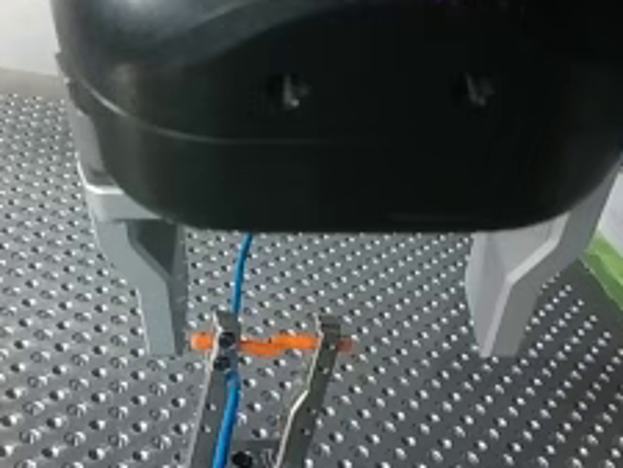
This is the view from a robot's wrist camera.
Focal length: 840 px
Check whether the distance from the camera to the spot at (605, 350) exceeds 300 mm.
a. No b. Yes
-> b.
depth from camera for the spot at (84, 294)
a. 102 mm b. 485 mm c. 222 mm
-> b.
How far is the spot at (571, 289) away from the spot at (84, 294)?
a. 358 mm b. 566 mm
-> a.
Identify the one closer to the camera: the spot at (571, 289) or the spot at (62, 375).
a. the spot at (571, 289) b. the spot at (62, 375)
-> b.
What is the distance between the camera and the spot at (593, 461)?
a. 1753 mm b. 455 mm c. 3441 mm d. 893 mm
-> b.
Depth reading at the spot at (148, 372)?
a. 434 mm b. 205 mm
-> a.
